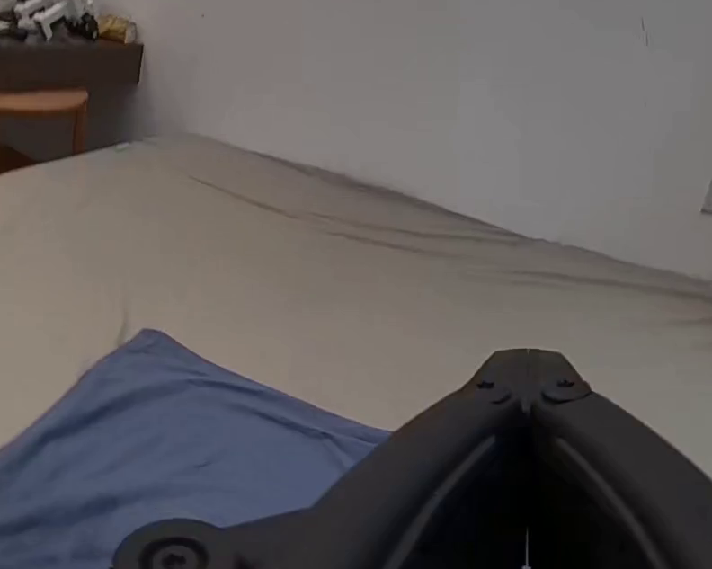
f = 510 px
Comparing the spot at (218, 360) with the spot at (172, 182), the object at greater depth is the spot at (172, 182).
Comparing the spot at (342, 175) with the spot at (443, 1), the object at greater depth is the spot at (342, 175).
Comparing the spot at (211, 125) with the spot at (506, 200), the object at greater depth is the spot at (211, 125).
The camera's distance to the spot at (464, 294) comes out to 1.05 m.
